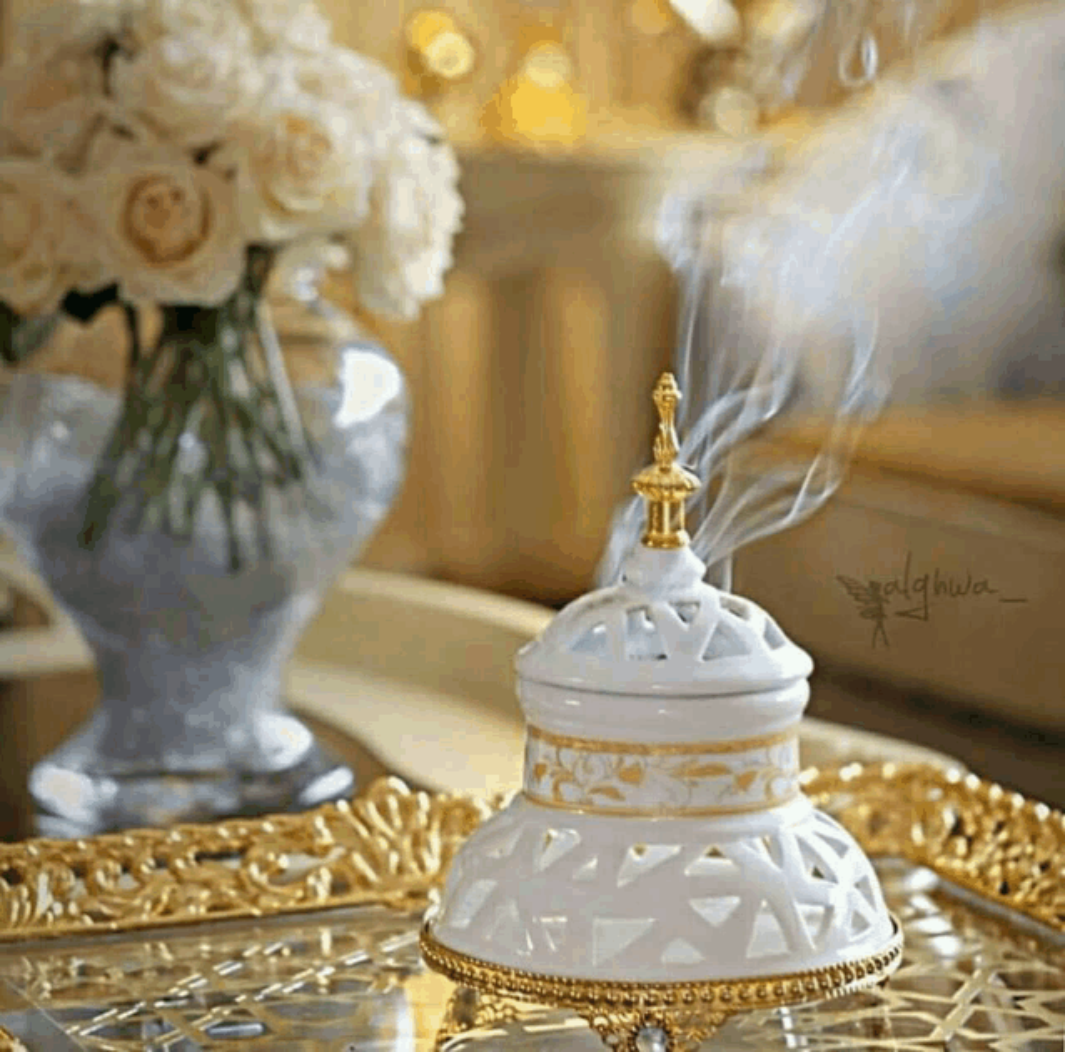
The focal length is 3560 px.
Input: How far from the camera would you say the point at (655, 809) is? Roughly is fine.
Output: Looks like 93 centimetres.
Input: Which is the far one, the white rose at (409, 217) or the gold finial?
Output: Farther: the white rose
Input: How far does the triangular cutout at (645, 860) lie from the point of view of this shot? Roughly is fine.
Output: About 92 centimetres from the camera.
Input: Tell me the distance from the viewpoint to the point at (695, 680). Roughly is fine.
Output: Approximately 92 centimetres.
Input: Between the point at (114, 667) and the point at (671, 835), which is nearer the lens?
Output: The point at (671, 835).
